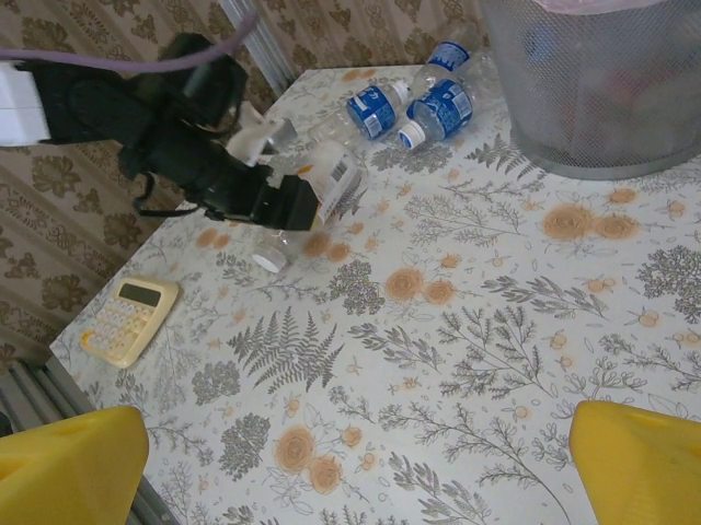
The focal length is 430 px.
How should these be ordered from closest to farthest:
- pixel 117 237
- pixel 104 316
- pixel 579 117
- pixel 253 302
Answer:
1. pixel 579 117
2. pixel 253 302
3. pixel 104 316
4. pixel 117 237

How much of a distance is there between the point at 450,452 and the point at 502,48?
0.359 m

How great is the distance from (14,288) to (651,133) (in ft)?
2.828

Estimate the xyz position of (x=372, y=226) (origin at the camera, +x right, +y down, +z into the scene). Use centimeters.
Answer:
(2.4, -4.3, 52.7)

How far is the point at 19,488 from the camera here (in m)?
0.061

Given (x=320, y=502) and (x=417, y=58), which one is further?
(x=417, y=58)

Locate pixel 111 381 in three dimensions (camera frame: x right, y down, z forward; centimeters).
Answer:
(-31.9, 15.7, 55.8)

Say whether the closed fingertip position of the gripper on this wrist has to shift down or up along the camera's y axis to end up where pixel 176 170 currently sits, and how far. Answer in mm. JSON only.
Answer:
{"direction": "up", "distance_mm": 118}

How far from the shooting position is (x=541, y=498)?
294 mm

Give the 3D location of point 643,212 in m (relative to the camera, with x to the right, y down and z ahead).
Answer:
(0.267, -0.046, 0.390)

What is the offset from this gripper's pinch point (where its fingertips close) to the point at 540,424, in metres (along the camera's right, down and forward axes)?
(0.141, 0.088, 0.229)

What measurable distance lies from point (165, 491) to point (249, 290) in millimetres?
238

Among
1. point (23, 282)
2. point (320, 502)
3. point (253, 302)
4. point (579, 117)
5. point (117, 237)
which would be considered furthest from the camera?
point (117, 237)

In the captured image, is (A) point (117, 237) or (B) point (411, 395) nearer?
(B) point (411, 395)

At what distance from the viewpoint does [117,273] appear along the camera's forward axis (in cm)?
71.6

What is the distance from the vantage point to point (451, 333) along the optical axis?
1.307 ft

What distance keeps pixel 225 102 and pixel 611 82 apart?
322 mm

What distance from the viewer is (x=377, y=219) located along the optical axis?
1.746ft

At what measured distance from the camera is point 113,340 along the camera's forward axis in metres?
0.569

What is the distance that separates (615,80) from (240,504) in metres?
0.483

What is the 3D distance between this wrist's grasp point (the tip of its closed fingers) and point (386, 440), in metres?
0.296

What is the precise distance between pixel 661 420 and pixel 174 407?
503 millimetres

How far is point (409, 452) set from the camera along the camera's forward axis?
13.78 inches

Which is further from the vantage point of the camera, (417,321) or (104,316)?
(104,316)

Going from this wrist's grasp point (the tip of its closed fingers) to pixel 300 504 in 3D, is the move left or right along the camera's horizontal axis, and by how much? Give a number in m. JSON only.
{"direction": "left", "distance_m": 0.046}

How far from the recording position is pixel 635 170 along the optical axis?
408 millimetres

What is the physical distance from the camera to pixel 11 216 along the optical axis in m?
0.641
